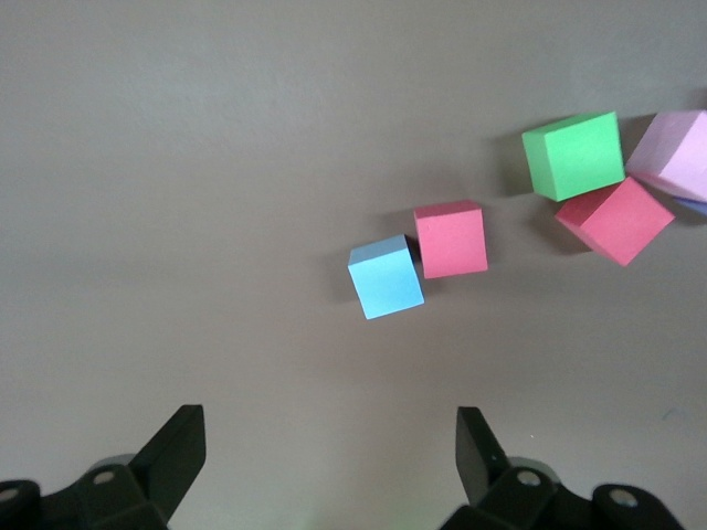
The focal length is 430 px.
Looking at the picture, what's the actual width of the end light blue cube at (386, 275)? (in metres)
0.061 m.
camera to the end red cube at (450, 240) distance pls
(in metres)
0.406 m.
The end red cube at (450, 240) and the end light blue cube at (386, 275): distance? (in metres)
0.070 m.
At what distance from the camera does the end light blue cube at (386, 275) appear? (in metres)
0.416 m.
